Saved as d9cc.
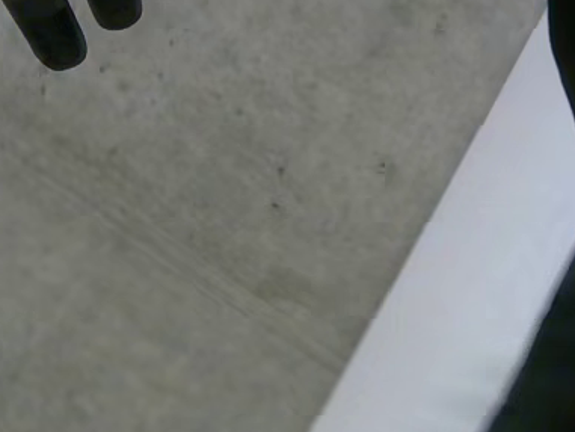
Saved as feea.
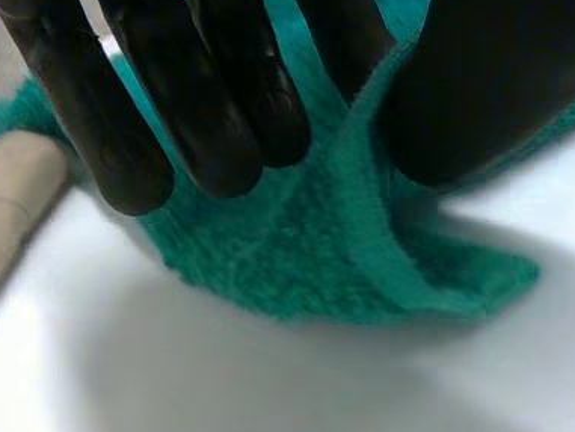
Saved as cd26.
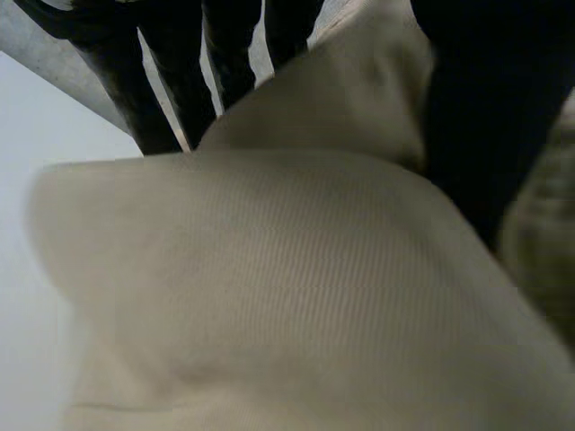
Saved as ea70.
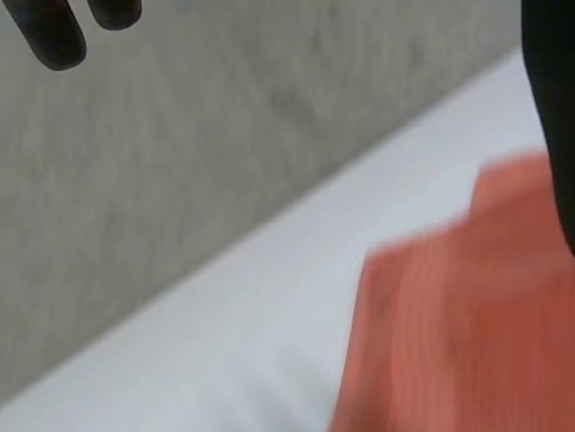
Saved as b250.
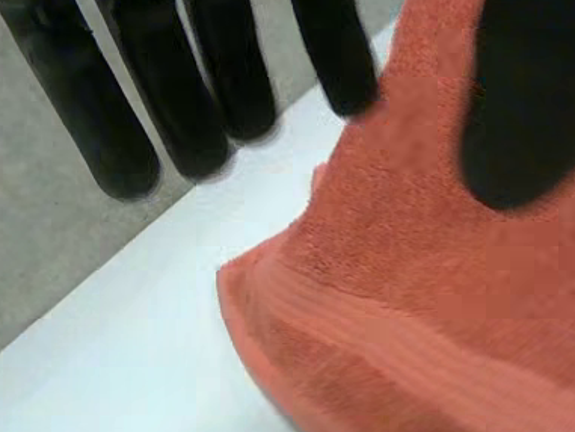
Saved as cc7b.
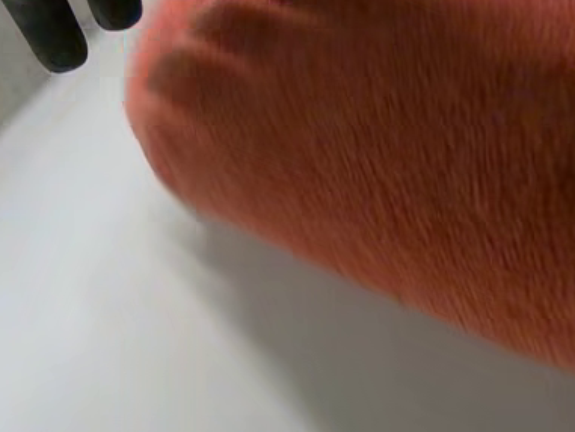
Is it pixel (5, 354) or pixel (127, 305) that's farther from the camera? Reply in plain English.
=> In this photo, of pixel (5, 354) and pixel (127, 305), the more distant one is pixel (5, 354).
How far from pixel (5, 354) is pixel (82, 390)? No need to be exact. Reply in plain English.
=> From pixel (82, 390) to pixel (5, 354) it is 7 centimetres.
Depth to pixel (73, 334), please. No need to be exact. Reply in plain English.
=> The scene depth at pixel (73, 334) is 24 centimetres.
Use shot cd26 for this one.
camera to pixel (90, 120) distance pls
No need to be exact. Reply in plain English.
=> Pixel (90, 120) has a depth from the camera of 45 centimetres.
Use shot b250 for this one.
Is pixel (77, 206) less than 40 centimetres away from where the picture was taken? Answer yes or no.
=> No
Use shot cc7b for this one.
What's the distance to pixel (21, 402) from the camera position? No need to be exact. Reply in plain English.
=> The scene depth at pixel (21, 402) is 23 centimetres.
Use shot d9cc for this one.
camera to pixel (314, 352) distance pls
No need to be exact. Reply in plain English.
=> Pixel (314, 352) lies at roughly 60 centimetres from the camera.
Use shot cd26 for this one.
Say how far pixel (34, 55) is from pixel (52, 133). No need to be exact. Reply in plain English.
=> From pixel (34, 55) to pixel (52, 133) it is 10 centimetres.
